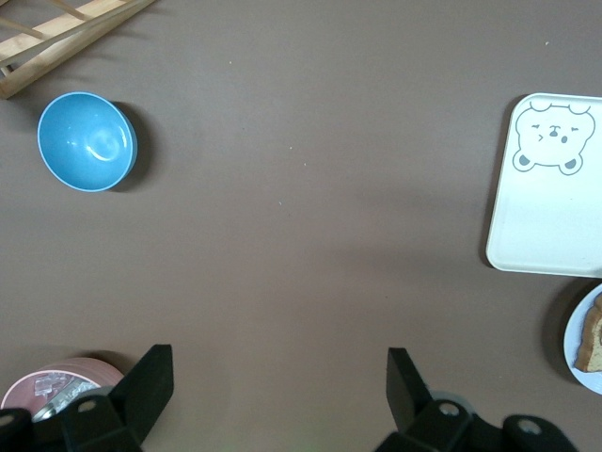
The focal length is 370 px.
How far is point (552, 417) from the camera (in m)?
0.64
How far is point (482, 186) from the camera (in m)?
0.56
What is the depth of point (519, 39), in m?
0.51
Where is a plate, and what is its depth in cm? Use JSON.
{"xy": [546, 220], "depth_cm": 56.3}
